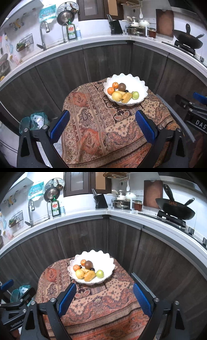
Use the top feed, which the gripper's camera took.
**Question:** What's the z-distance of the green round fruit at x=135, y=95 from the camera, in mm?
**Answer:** 439 mm.

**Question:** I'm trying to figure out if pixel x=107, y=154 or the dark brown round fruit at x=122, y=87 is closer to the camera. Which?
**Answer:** Pixel x=107, y=154, by the look of it.

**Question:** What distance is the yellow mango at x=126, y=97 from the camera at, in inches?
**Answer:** 16.8 in.

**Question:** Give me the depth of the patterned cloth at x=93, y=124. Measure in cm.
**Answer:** The patterned cloth at x=93, y=124 sits about 36.6 cm away.

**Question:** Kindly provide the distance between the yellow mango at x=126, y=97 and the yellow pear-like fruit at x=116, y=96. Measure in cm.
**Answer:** 5.5 cm

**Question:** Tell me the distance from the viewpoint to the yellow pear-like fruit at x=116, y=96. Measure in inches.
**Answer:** Depth: 17.2 in.

